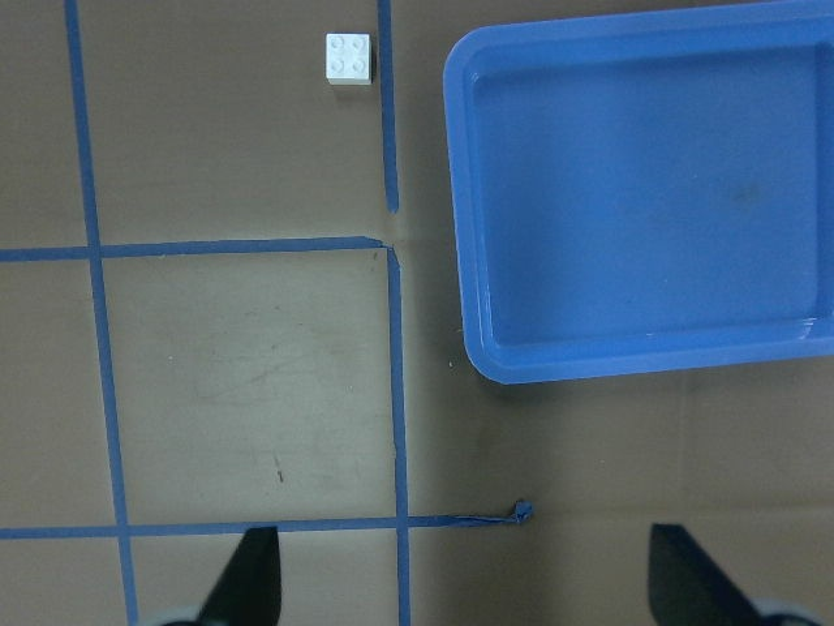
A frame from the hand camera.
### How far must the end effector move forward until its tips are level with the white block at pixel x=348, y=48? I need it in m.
0.316 m

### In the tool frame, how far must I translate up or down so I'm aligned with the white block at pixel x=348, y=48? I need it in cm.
22.1 cm up

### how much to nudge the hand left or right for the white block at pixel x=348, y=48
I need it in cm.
6.8 cm left

